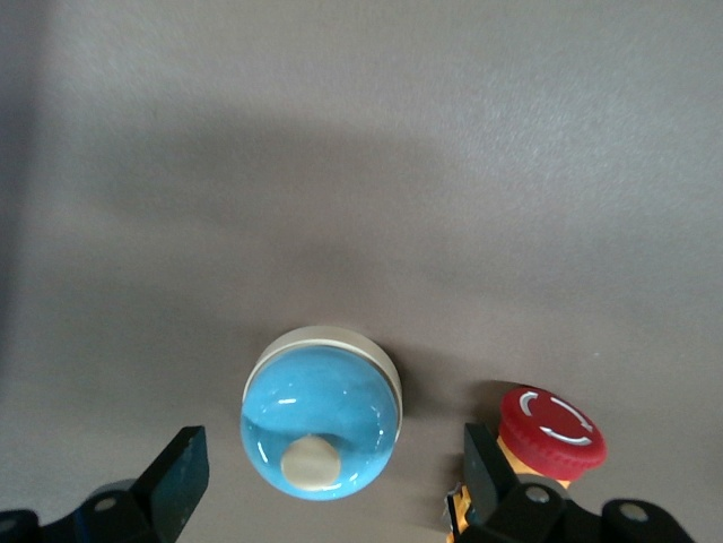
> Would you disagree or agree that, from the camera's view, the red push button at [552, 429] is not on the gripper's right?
disagree
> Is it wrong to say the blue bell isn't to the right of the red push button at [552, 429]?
no
